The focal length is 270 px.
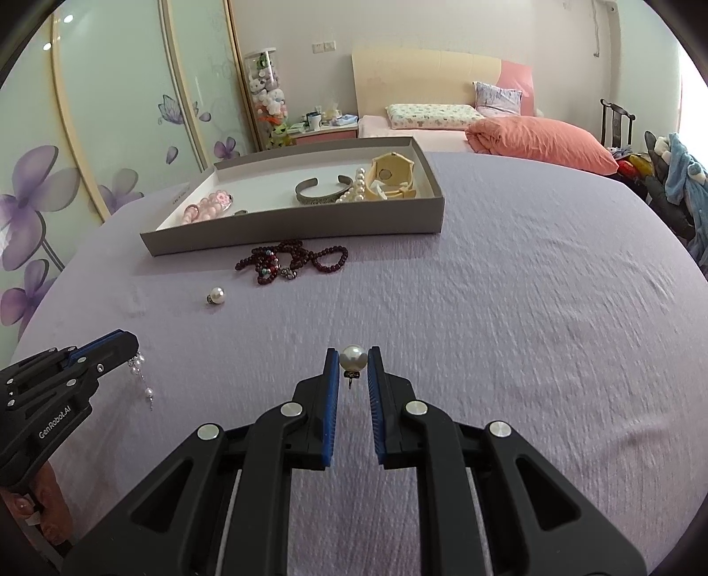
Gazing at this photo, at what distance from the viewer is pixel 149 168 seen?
894 mm

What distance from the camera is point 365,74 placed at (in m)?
1.528

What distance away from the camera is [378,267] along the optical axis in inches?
7.87

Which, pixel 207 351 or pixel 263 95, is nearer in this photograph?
pixel 207 351

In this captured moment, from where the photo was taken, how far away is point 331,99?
1718 millimetres

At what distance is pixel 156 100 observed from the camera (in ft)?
2.676

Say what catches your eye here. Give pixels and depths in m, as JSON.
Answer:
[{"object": "round pearl earring", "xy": [352, 356], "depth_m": 0.118}]

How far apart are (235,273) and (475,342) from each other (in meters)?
0.190

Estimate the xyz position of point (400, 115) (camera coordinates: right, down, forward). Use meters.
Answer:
(0.293, -1.067, 1.441)

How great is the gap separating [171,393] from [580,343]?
269 mm

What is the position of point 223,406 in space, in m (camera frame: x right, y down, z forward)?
(-0.074, 0.068, 0.134)

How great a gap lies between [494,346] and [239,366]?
0.153 m

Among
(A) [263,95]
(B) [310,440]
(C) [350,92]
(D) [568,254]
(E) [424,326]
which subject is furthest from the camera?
(C) [350,92]

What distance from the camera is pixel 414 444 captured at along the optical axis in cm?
6.2

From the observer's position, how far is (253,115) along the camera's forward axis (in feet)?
5.731

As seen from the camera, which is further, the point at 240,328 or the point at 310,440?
the point at 240,328

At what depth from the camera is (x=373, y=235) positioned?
0.746 feet

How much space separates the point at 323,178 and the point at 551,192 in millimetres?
302
